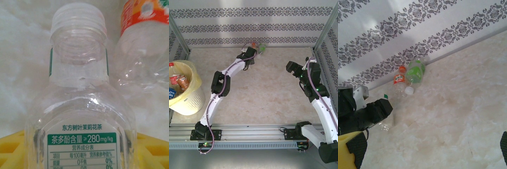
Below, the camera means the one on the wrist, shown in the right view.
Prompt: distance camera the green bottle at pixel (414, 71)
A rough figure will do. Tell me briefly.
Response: Close to 0.54 m.

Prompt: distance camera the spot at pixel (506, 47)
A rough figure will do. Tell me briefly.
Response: Close to 0.45 m.

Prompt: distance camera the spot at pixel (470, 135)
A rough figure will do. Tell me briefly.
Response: Close to 0.35 m.

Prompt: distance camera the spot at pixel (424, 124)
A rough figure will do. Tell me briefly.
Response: Close to 0.45 m.

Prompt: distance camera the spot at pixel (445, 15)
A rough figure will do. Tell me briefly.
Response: Close to 0.47 m.

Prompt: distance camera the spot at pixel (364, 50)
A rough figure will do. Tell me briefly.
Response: Close to 0.57 m.

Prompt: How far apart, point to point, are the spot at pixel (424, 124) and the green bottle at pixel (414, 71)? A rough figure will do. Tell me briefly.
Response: 0.21 m

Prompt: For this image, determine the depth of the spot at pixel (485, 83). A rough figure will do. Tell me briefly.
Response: Around 0.41 m.

